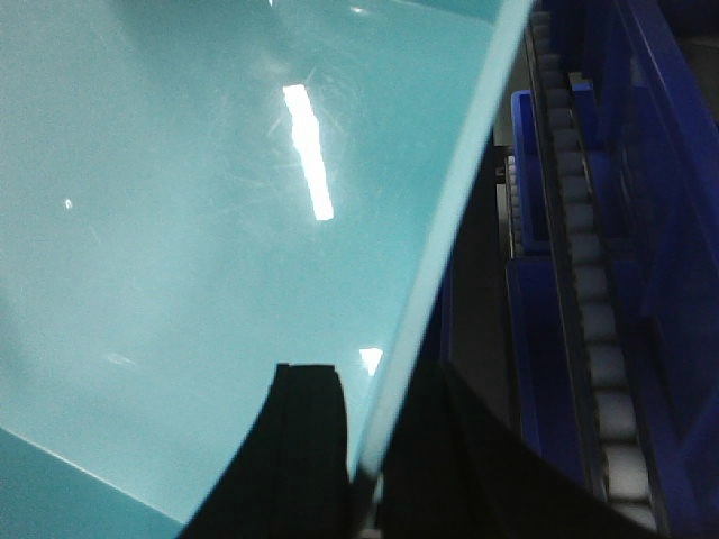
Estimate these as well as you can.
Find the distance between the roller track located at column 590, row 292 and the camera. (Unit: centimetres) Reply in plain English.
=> I'd say 43.7 cm.
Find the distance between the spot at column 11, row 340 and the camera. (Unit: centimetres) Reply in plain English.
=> I'd say 22.4 cm.
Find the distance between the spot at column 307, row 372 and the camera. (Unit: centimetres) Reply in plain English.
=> I'd say 10.4 cm.
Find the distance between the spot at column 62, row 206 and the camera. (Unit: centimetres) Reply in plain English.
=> I'd say 21.9 cm.
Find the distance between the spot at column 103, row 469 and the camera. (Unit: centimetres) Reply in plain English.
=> I'd say 21.2 cm.
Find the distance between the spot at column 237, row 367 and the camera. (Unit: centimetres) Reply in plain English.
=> I'd say 19.9 cm.
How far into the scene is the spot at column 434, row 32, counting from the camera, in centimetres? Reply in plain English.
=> Estimated at 19.9 cm.
